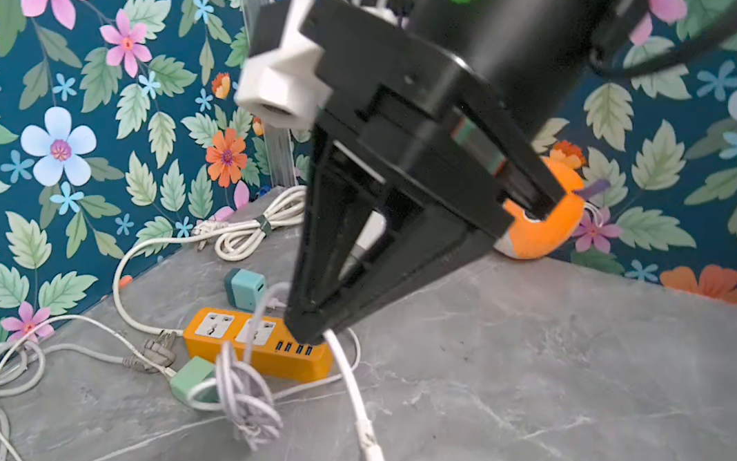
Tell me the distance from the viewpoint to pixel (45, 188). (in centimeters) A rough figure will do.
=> The camera is 51 cm from pixel (45, 188).
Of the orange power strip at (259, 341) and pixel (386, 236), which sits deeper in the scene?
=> My answer is the orange power strip at (259, 341).
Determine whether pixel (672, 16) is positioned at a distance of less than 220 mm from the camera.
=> Nope.
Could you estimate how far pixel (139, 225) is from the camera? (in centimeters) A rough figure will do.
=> It's 62 cm away.
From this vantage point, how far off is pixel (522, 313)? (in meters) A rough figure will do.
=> About 0.52 m.
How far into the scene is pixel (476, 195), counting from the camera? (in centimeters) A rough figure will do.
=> It's about 15 cm away.
